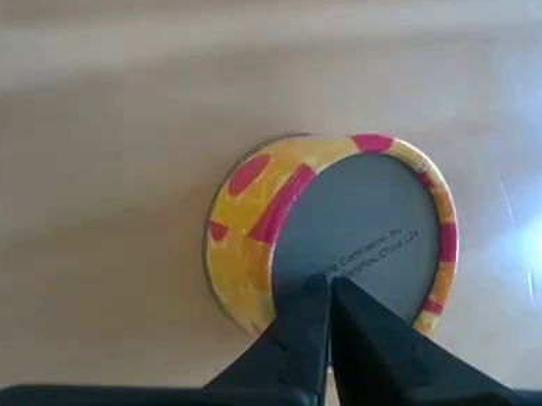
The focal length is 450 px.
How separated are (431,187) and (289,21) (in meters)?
0.057

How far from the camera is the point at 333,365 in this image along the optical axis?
0.092 m

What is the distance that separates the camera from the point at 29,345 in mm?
102

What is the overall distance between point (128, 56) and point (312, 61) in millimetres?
46

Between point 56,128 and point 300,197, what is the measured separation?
55mm

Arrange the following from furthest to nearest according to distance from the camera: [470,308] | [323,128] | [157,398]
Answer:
1. [470,308]
2. [323,128]
3. [157,398]

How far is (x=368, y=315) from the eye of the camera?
80 mm

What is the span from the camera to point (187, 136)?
0.355 feet

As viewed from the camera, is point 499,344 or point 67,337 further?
point 499,344

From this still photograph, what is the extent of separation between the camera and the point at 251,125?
115 millimetres

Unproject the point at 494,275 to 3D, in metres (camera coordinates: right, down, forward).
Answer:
(0.085, 0.028, 0.168)

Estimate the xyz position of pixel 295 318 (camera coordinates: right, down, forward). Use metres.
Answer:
(0.004, 0.020, 0.079)

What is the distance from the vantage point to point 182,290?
115mm

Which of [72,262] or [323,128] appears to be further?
[323,128]

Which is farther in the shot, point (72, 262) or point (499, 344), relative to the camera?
point (499, 344)

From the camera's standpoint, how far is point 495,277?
168 millimetres

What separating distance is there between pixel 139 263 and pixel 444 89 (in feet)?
0.341

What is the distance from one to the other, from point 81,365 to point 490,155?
14.2 centimetres

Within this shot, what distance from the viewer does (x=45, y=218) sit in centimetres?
9.8

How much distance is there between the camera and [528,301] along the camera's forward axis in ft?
0.592

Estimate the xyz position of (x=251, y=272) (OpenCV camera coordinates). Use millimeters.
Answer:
(-4, 16, 100)

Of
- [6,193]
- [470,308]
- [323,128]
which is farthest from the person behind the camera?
[470,308]
